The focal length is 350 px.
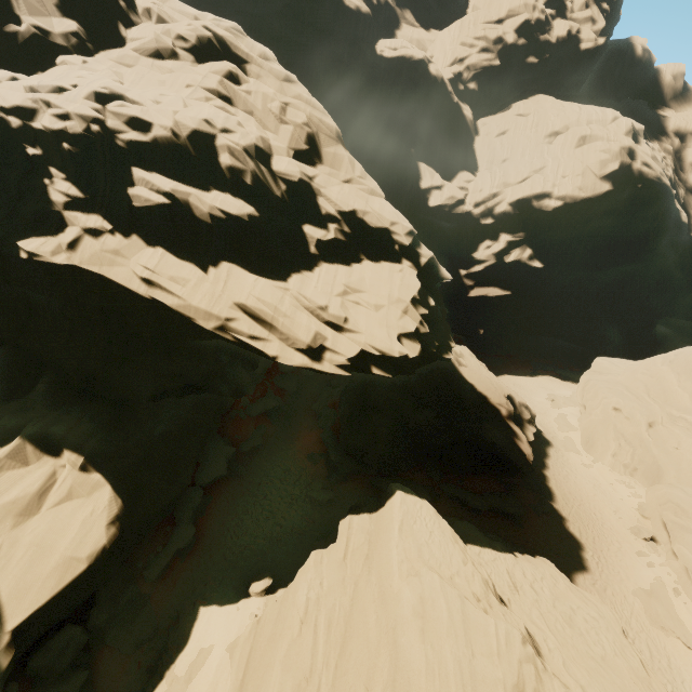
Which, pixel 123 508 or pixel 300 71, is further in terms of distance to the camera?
pixel 300 71

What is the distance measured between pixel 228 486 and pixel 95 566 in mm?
10344

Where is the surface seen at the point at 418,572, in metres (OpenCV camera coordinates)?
(2.63, 8.16, 12.47)

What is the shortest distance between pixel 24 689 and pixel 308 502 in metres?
15.3

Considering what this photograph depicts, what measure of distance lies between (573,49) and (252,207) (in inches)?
3023

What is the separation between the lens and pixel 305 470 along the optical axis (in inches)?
1082

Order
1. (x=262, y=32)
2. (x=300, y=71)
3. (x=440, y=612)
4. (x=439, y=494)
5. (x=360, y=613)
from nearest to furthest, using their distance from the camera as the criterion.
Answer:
(x=440, y=612), (x=360, y=613), (x=439, y=494), (x=262, y=32), (x=300, y=71)

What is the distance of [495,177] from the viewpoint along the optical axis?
181 ft

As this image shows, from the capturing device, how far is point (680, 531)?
24.7 m

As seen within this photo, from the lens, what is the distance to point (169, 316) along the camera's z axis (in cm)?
1619

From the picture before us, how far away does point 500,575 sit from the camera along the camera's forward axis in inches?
653

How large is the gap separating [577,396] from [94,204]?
51.4 meters

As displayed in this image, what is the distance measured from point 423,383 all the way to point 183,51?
27.3 meters

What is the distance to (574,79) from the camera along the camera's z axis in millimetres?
64062

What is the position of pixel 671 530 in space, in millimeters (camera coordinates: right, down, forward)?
(23599, 13345, 25047)

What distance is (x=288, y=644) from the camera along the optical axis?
13.4m

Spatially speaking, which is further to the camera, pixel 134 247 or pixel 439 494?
pixel 439 494

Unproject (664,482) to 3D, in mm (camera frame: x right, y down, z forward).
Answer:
(27379, 11761, 29750)

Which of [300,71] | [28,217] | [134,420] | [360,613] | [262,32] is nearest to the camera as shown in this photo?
[360,613]

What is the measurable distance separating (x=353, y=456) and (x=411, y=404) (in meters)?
6.46

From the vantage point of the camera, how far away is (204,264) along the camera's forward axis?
16219 millimetres

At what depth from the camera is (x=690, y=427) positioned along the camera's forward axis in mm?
30641

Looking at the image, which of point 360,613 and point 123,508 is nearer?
point 360,613
